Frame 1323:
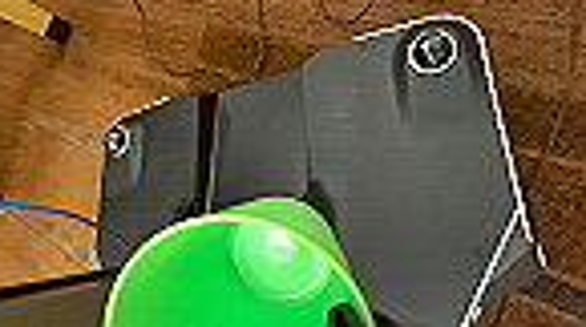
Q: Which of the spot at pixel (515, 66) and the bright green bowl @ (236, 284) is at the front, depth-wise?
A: The bright green bowl @ (236, 284).
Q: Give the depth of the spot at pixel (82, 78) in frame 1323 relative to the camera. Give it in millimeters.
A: ~1150mm.
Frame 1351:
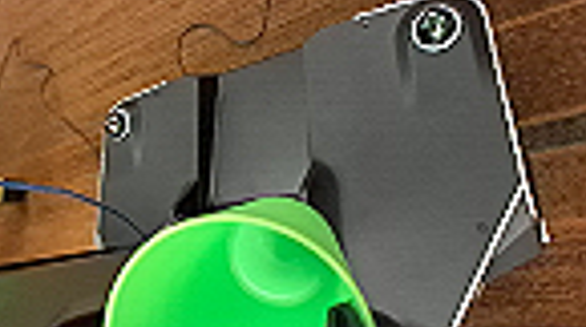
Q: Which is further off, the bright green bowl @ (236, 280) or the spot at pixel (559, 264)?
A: The spot at pixel (559, 264).
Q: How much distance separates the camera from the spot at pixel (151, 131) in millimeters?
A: ~631mm.
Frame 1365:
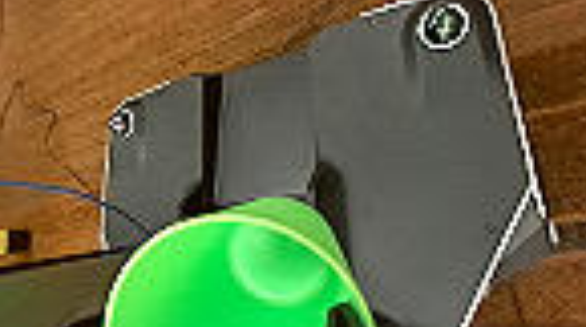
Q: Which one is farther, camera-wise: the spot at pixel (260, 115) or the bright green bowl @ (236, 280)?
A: The spot at pixel (260, 115).
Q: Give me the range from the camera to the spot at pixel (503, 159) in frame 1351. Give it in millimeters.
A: ~368mm.
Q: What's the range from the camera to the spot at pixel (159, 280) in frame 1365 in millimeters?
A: ~133mm.
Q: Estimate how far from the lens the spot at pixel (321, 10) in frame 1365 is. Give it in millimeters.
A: ~726mm.
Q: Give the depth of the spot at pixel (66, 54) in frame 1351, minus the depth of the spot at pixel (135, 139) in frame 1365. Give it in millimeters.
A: 570mm.
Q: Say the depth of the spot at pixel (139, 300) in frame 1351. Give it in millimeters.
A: ~127mm.
